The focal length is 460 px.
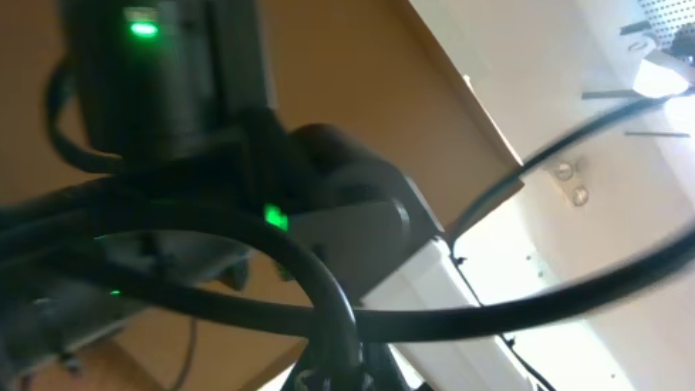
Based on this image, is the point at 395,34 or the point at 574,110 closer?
the point at 395,34

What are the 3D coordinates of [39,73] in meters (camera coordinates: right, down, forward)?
(-0.508, -0.201, 0.761)

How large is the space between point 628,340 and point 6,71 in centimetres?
320.1

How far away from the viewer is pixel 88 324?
16.2 cm

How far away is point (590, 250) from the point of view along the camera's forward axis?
8.657ft

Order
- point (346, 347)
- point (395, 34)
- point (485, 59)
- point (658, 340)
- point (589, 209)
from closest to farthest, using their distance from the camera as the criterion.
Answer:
point (346, 347), point (395, 34), point (485, 59), point (589, 209), point (658, 340)

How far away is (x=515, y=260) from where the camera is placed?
2.642 meters

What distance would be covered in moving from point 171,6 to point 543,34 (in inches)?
99.02

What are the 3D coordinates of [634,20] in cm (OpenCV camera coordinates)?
(127.4, -77.5, 199.3)

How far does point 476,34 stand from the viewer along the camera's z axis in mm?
2245

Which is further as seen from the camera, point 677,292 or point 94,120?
point 677,292

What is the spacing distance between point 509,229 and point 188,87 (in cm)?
264.1

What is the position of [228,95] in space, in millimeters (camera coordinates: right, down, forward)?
(-47, -39, 181)

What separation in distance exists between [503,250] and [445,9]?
1353mm

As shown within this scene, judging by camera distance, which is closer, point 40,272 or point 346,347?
point 346,347

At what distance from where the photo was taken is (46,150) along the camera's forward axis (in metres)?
0.779

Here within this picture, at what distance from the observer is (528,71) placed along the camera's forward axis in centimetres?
234.2

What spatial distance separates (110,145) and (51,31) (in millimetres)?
746

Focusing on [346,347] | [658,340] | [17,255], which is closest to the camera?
[346,347]

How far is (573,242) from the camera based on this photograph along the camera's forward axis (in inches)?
102.94

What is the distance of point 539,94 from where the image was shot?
2380 millimetres

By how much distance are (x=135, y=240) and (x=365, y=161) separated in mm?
93

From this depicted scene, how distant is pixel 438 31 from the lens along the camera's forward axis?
7.203 ft
